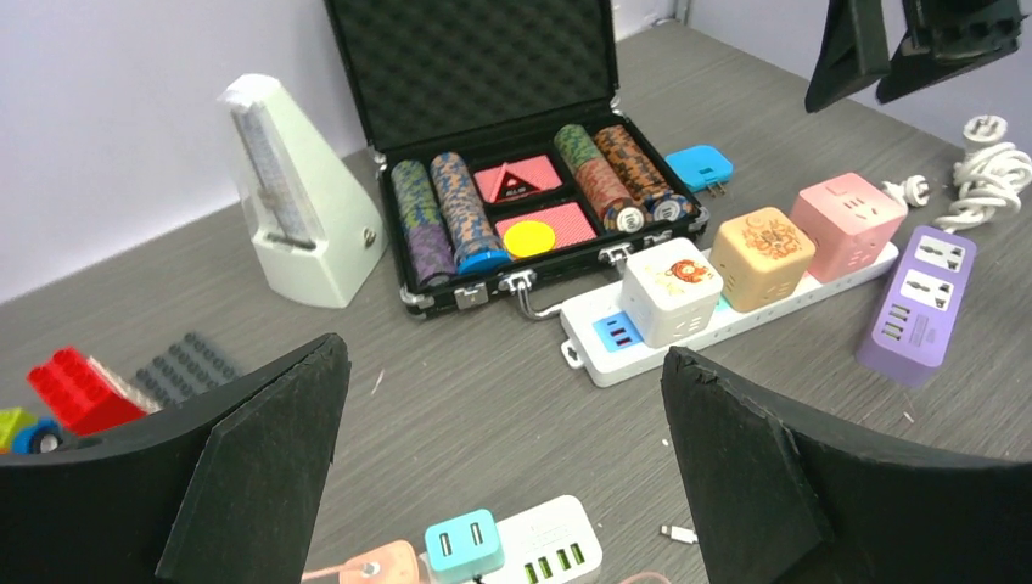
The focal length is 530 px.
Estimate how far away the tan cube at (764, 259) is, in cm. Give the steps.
Actual size ≈ 7.4 cm
Edge pixels: (747, 214), (779, 299)
Size in the image = sqrt((779 - 747)^2 + (299 - 214)^2) = 91 px
Depth = focal length * actual size / size in the image = 530 * 7.4 / 91 = 43.1 cm
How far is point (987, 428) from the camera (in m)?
0.39
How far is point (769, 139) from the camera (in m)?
0.63
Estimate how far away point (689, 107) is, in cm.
68.3
